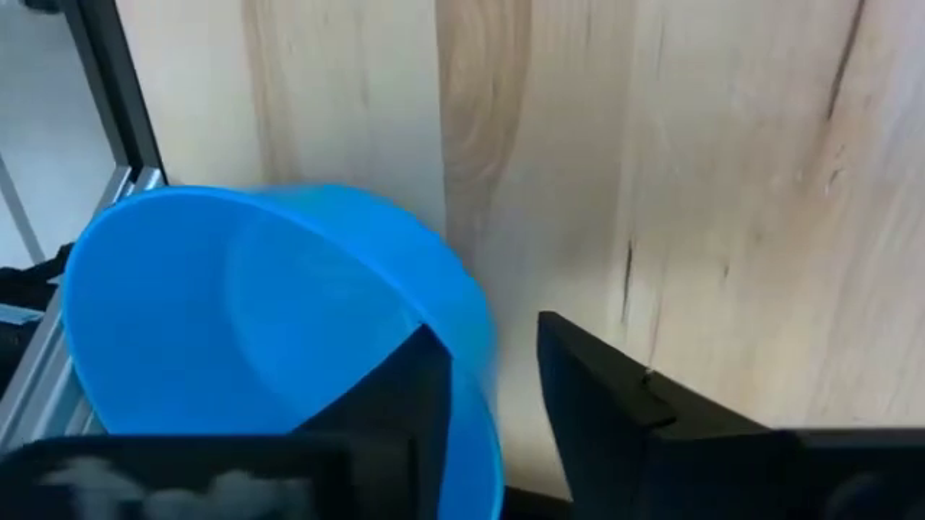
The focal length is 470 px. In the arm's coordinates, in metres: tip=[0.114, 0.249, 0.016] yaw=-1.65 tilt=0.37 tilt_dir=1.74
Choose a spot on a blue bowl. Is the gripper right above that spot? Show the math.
Blue bowl: at (260, 318)
Spot straight below the gripper: (531, 287)
Gap right in the picture ≈ -0.090 m
Gap up in the picture ≈ -0.025 m
Picture right, in the arm's axes = (cos(yaw), sin(yaw)) = (cos(-1.65), sin(-1.65)) = (-0.079, -0.997)
Picture up, in the arm's axes = (-sin(yaw), cos(yaw)) = (0.997, -0.079)
Move = gap right · picture right + gap up · picture up = -0.090 · (-0.079, -0.997) + (-0.025) · (0.997, -0.079) = (-0.018, 0.092) m
Goal = tip + move = (0.114, 0.249) + (-0.018, 0.092) = (0.096, 0.341) m
Distance to move = √((-0.018)² + 0.092²) = 0.094 m
Lined up (within 0.02 m)? 0.094 ≥ 0.02, so no
